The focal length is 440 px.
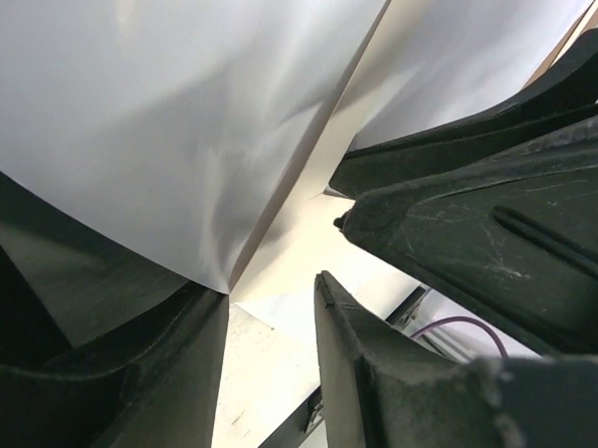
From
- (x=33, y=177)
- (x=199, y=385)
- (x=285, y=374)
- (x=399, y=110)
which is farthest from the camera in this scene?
(x=285, y=374)

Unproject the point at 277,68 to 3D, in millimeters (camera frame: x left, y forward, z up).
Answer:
(6, 112, 40)

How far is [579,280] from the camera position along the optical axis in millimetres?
108

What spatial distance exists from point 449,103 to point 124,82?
183mm

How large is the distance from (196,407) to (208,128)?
0.065m

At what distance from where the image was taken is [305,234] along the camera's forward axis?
0.182 m

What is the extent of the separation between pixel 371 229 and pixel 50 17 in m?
0.079

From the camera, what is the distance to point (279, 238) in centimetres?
16.6

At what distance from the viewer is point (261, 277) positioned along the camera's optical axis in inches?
6.83

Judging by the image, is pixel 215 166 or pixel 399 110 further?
pixel 399 110

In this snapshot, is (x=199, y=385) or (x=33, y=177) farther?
(x=199, y=385)

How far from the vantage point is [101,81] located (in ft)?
0.256

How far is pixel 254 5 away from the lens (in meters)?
0.094

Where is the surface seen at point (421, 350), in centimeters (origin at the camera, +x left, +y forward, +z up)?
(-2.3, 8.1, -2.3)

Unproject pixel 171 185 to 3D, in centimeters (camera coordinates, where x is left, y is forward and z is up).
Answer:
(3.1, 10.6, 0.9)

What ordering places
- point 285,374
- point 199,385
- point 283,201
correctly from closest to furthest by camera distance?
point 199,385, point 283,201, point 285,374

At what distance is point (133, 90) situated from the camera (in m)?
0.084

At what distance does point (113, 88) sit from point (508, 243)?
0.313ft

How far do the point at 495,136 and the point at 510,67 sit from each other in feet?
0.451

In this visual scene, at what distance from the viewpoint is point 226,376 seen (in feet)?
0.694

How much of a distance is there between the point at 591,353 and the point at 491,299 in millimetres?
27

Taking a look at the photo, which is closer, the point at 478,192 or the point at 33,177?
the point at 33,177

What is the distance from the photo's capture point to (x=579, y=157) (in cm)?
9.7
